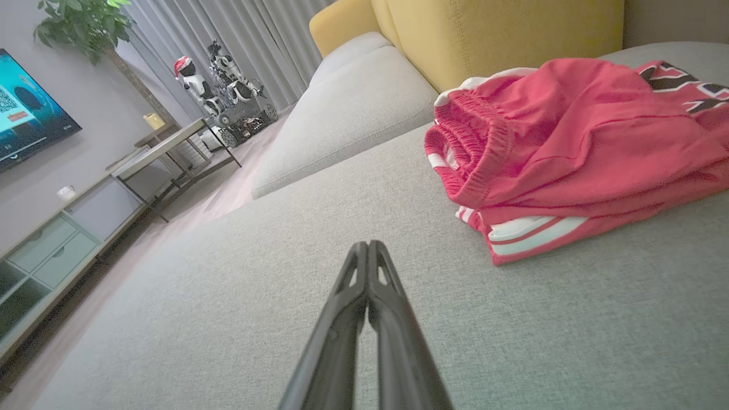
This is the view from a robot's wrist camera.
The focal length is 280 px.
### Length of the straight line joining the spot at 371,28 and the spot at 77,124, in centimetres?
265.4 cm

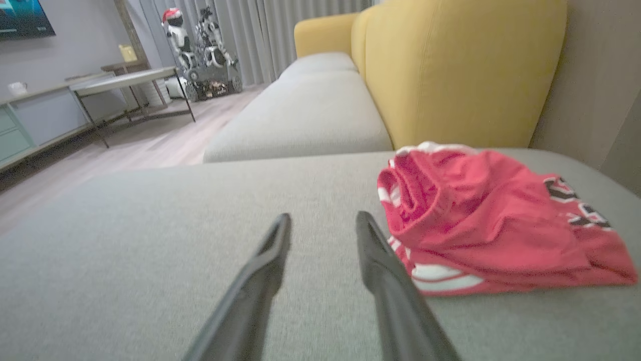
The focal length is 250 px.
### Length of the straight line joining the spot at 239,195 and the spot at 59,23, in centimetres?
325.5 cm

